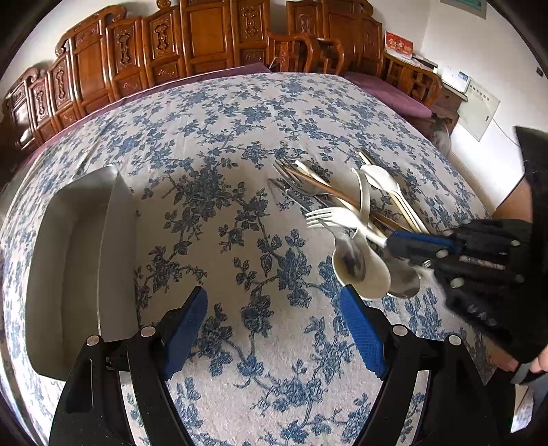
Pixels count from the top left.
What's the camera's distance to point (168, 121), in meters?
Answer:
0.311 meters
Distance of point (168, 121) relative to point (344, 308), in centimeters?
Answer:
39.4 centimeters
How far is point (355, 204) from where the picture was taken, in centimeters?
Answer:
20.2 centimeters
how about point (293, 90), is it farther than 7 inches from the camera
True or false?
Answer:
true
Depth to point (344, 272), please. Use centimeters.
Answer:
15.7 centimeters
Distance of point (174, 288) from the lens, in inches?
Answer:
6.3 inches
